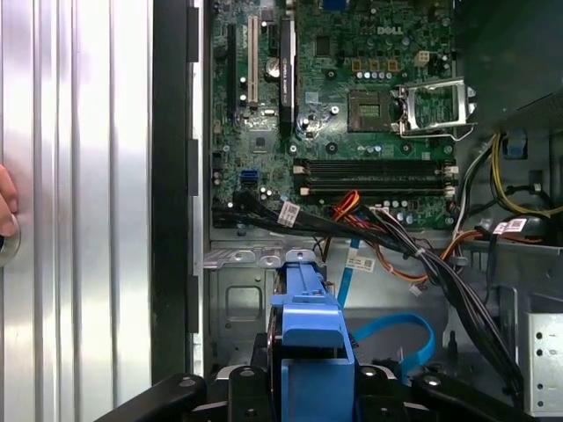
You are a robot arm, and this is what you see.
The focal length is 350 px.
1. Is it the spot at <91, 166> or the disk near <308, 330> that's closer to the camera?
The disk near <308, 330>
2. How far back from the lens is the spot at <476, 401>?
Approx. 0.097 m
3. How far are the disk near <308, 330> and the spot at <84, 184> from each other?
Approx. 0.340 m
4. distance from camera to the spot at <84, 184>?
Approx. 0.363 m
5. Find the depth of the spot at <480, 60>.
Approx. 0.319 m
